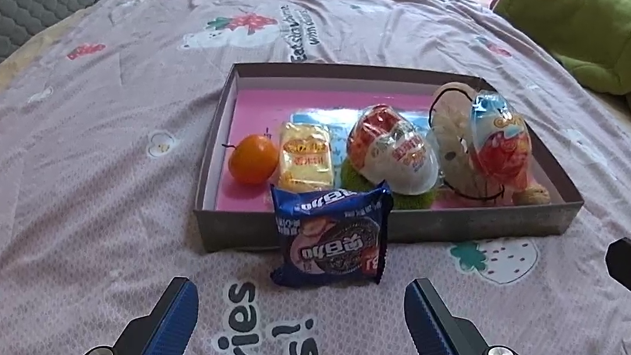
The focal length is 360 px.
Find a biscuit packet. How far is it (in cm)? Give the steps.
Pixel: (331, 241)
Endpoints: (278, 238), (387, 234)
Size in the image = sqrt((387 - 278)^2 + (238 - 234)^2) = 109 px
Real size ≈ 6.0 cm
Depth = focal length * real size / size in the image = 360 * 6.0 / 109 = 19.8 cm
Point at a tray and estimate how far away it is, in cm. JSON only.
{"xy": [456, 227], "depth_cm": 22.7}
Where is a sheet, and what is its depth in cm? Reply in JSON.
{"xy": [20, 197], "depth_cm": 23.2}
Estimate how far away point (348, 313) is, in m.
0.191
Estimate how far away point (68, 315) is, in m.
0.172
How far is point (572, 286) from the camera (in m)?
0.202
